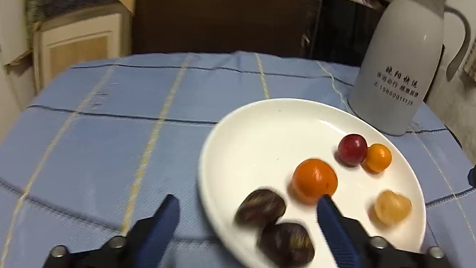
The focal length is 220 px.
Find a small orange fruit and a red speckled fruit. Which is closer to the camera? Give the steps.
Small orange fruit: pixel (315, 180), depth ≈ 19.1 cm
Red speckled fruit: pixel (351, 152), depth ≈ 24.2 cm
Compare the depths: 19.1 < 24.2
Closer to the camera: small orange fruit
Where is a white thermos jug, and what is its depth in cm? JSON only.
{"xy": [397, 72], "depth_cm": 27.9}
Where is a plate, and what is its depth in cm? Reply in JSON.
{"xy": [257, 145], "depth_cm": 26.0}
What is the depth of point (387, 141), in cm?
26.4
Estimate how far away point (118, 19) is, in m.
0.765
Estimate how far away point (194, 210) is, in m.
0.198
